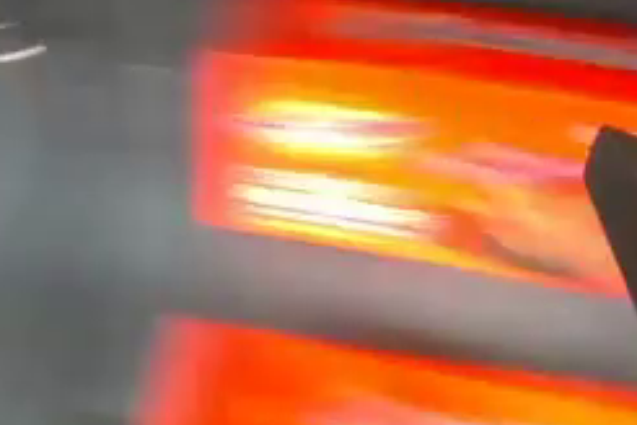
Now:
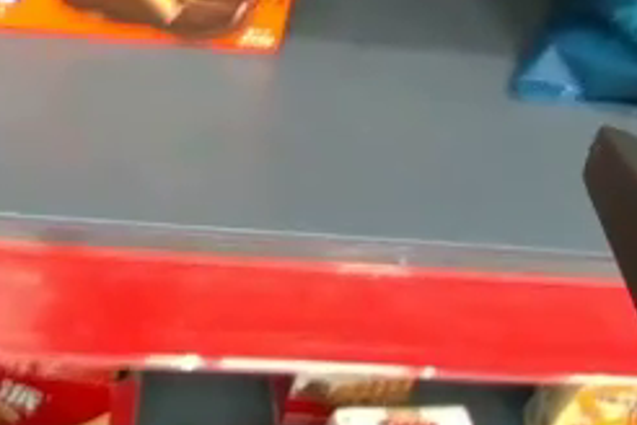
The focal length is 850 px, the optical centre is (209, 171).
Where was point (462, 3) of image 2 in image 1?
out of view
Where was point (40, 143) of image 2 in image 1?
out of view
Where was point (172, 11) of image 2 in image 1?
out of view
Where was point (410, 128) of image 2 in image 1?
out of view
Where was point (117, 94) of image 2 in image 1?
out of view
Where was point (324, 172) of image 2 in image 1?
out of view
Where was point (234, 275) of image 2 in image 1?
out of view
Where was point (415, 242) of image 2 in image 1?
out of view
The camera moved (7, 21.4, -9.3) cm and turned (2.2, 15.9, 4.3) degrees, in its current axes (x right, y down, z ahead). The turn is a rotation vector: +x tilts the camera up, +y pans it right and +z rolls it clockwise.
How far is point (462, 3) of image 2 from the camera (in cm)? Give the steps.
Same point in image 1: out of view, so can't triangulate
Depth ≈ 41.2 cm
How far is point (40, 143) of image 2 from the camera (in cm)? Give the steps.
Same point in image 1: out of view, so can't triangulate
Depth ≈ 29.8 cm
